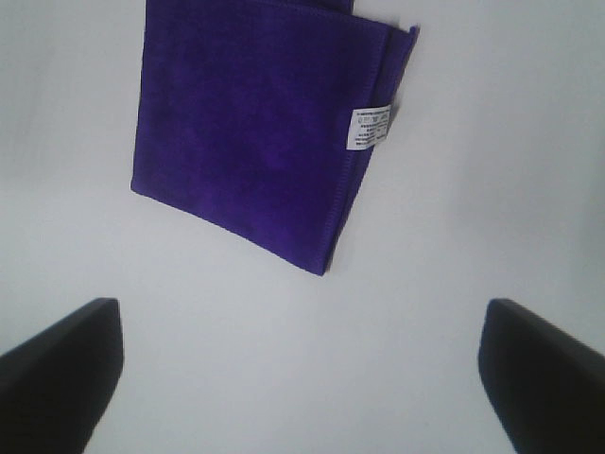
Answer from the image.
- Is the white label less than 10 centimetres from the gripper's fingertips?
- No
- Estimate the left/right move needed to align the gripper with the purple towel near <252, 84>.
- Left 2.9 centimetres
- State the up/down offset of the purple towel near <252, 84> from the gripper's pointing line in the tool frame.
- Up 3.7 centimetres
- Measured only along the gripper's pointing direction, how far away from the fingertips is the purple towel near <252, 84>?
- 23.4 centimetres
